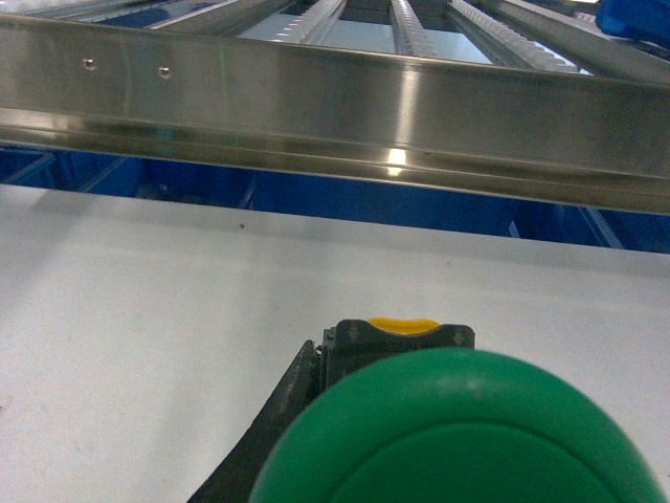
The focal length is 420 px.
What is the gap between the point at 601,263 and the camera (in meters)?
0.42

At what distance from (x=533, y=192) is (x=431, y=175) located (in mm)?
88

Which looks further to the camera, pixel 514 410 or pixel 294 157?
pixel 294 157

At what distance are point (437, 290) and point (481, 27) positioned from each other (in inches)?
22.19

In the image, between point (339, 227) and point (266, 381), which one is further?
point (339, 227)

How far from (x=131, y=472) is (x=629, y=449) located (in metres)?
0.28

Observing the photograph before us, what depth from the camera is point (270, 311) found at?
0.35 metres

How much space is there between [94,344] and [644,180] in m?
0.46

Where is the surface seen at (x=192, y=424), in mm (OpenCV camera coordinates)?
(-102, 111, 278)

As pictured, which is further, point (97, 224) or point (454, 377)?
point (97, 224)

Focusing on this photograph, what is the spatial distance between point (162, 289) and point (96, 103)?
0.513 feet

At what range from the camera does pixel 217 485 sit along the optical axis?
0.206ft

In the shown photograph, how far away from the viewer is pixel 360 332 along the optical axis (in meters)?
0.09

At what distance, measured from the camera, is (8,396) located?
0.28m

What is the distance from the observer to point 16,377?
0.29m

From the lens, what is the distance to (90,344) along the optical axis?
31.5 cm

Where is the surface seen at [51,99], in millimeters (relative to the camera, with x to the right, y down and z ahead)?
(-230, -125, 326)

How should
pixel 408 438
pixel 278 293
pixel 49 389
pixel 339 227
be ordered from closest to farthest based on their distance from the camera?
pixel 408 438 < pixel 49 389 < pixel 278 293 < pixel 339 227

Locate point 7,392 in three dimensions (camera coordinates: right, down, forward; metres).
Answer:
(-0.230, 0.092, 0.284)

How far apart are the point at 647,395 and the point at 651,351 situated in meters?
0.05

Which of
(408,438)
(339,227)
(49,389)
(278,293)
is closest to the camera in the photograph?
(408,438)

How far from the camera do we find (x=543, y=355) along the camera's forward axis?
1.105 feet

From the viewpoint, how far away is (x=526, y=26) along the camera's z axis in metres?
0.74
